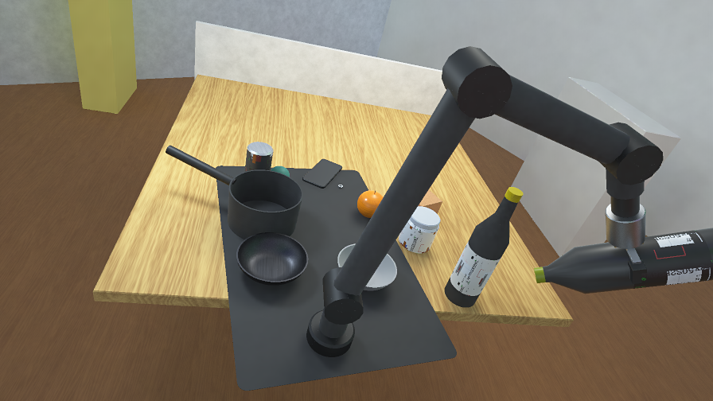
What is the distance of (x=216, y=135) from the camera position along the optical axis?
1.337m

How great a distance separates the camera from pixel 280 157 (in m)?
1.322

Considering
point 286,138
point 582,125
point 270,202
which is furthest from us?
point 286,138

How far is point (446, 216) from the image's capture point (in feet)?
4.174

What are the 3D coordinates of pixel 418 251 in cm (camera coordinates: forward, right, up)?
(108.8, 15.6, -13.0)

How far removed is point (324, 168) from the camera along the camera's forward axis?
51.65 inches

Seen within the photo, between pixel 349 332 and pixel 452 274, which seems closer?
pixel 349 332

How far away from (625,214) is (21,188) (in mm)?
2576

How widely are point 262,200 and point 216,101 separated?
596 millimetres

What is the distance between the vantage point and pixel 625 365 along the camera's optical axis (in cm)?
214.8

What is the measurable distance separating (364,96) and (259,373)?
1.320 metres

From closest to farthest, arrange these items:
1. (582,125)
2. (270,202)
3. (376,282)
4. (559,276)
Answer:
(582,125) → (559,276) → (376,282) → (270,202)

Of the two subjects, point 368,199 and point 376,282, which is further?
point 368,199

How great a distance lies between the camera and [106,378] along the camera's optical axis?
4.965 feet

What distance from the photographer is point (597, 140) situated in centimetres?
59.8

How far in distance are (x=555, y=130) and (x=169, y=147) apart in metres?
0.821

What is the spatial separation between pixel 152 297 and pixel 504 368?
166.0 centimetres

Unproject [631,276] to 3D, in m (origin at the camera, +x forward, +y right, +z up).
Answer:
(0.733, 0.468, -0.129)

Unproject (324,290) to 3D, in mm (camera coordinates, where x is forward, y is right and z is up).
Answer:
(752, -56, -158)

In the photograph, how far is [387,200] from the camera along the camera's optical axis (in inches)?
24.92

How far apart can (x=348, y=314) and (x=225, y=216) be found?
1.500 feet

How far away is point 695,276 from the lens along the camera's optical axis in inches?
28.48
